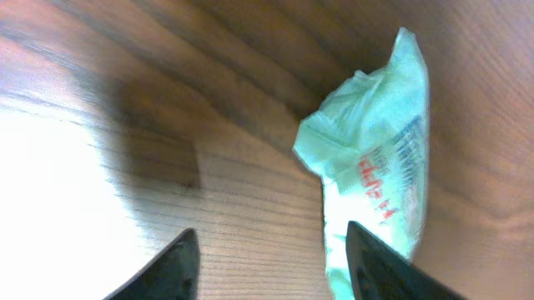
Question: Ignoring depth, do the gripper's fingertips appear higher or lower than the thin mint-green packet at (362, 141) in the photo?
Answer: The gripper's fingertips are lower in the photo.

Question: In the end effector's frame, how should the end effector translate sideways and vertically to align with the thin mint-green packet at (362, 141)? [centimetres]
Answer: Go 4.1 cm to the right and 2.7 cm up.

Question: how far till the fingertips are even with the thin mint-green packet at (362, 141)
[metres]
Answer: Still 0.032 m.

